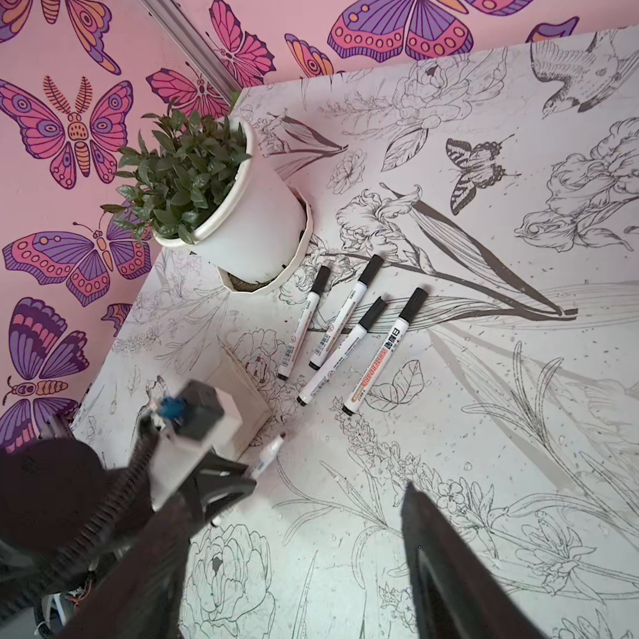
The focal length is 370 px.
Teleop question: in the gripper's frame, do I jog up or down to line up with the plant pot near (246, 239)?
down
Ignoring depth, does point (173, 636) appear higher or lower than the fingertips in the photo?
lower
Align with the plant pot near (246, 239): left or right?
left
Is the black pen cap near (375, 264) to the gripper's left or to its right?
right
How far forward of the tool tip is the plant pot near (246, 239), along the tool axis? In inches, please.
14.0 in
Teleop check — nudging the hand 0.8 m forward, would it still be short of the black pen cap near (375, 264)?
no
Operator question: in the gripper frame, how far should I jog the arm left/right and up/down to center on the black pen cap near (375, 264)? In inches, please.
right by 3.8 in, down by 2.5 in
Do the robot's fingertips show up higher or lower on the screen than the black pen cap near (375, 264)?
lower
